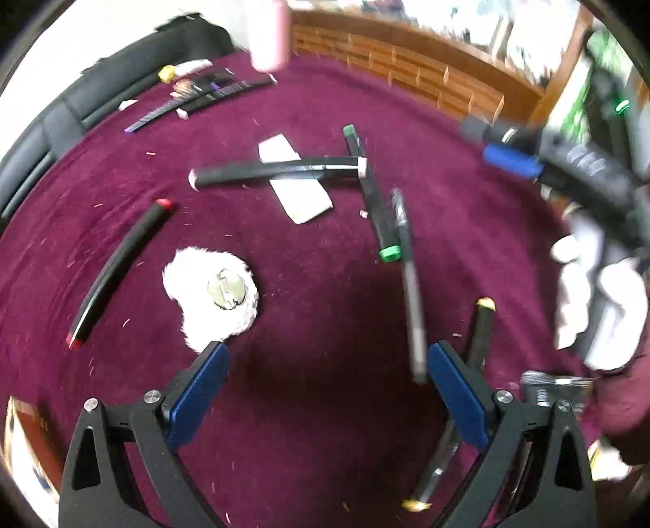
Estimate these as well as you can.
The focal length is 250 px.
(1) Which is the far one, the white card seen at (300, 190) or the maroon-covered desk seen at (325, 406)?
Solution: the white card
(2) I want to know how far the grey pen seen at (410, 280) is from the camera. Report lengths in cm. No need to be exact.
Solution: 17 centimeters
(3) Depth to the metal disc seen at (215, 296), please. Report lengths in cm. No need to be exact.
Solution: 15 centimeters
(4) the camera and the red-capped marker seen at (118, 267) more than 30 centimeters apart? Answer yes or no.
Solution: no
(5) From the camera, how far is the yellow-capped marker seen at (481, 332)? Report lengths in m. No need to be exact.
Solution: 0.14 meters
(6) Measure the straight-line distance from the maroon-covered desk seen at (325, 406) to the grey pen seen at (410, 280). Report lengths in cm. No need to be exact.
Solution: 10 centimeters
